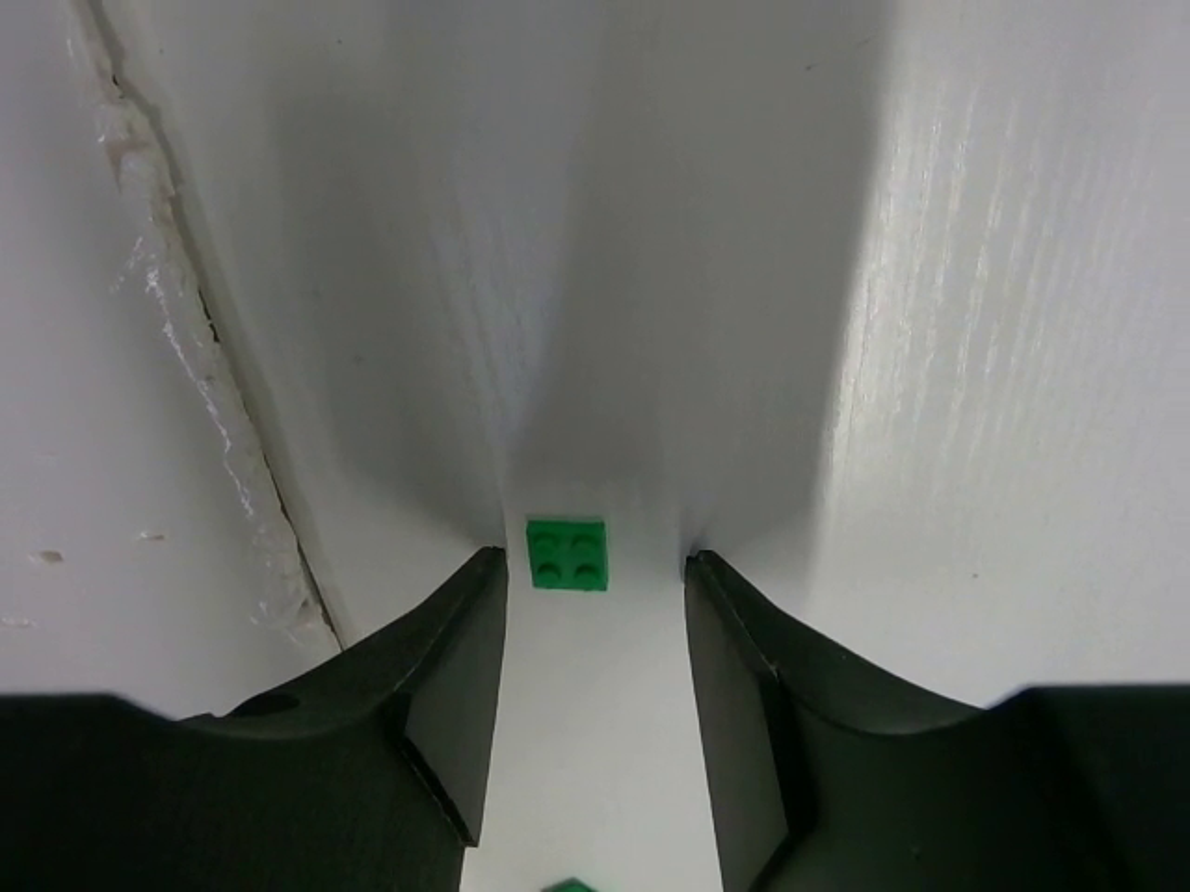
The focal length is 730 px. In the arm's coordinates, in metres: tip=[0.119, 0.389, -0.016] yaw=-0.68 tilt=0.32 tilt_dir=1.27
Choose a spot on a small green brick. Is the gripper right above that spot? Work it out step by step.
Small green brick: pixel (568, 549)
Going straight down, the gripper lands at: (594, 561)
Error right in the picture ≈ -0.005 m
Error up in the picture ≈ 0.004 m
Picture right, in the arm's axes = (cos(yaw), sin(yaw)) = (cos(-0.68), sin(-0.68)) = (0.778, -0.629)
Picture up, in the arm's axes = (-sin(yaw), cos(yaw)) = (0.629, 0.778)
Move = error right × picture right + error up × picture up = -0.005 × (0.778, -0.629) + 0.004 × (0.629, 0.778) = (-0.001, 0.006) m
New position = tip + move = (0.119, 0.389) + (-0.001, 0.006) = (0.118, 0.395) m
Distance to move = √((-0.001)² + 0.006²) = 0.006 m
Lined up (within 0.02 m)? 0.006 < 0.02, so yes
